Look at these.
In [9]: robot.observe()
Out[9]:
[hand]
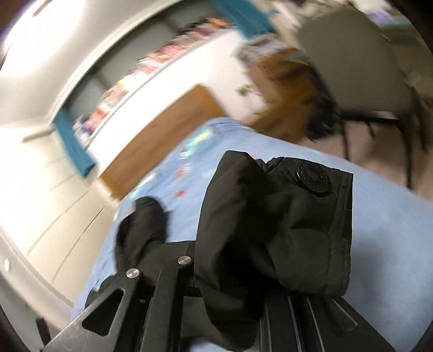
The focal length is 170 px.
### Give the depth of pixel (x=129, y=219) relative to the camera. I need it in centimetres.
63

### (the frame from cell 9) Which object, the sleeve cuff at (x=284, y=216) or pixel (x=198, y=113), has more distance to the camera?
pixel (x=198, y=113)

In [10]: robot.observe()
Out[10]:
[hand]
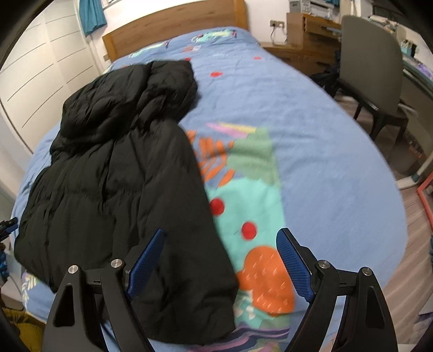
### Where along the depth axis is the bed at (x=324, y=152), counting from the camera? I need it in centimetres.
22

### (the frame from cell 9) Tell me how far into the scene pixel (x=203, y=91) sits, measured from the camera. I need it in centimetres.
145

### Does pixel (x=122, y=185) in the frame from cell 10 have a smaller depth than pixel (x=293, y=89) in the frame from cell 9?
yes

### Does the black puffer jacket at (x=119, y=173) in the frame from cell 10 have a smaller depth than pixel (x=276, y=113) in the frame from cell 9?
yes

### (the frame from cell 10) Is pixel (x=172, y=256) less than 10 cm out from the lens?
no

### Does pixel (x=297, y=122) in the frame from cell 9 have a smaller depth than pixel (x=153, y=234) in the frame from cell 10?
no

